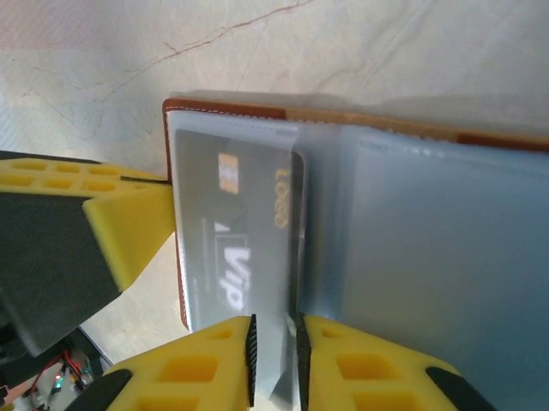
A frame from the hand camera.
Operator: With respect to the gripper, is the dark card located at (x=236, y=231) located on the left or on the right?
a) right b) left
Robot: b) left
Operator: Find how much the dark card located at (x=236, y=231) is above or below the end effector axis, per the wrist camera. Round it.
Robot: 2 cm up
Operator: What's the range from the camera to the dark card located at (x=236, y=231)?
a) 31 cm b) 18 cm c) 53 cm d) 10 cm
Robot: d) 10 cm
